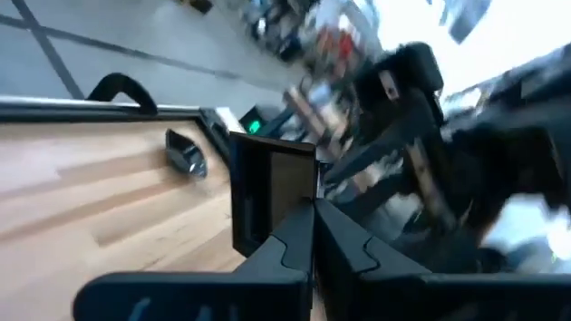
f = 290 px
Input: distance from camera to pixel (469, 237) (millimeters)? Answer in a sentence.
Output: Pixel (469, 237) sits about 187 mm away.
Input: What's the distance to pixel (112, 202) from the camera position (millimeters)? Tell me briefly.
Output: About 394 mm.
Input: i need the depth for pixel (127, 283)
(in millimeters) Tell me briefly.
Output: Around 34 mm.
Input: how far apart pixel (43, 117) and pixel (106, 40)
(in millimeters) Answer in a sentence.
Output: My estimate is 2202 mm.
Input: Please tell me the depth of pixel (87, 83) as seen from the camera. (in millimeters) Answer in a sentence.
Output: Pixel (87, 83) sits about 1766 mm away.
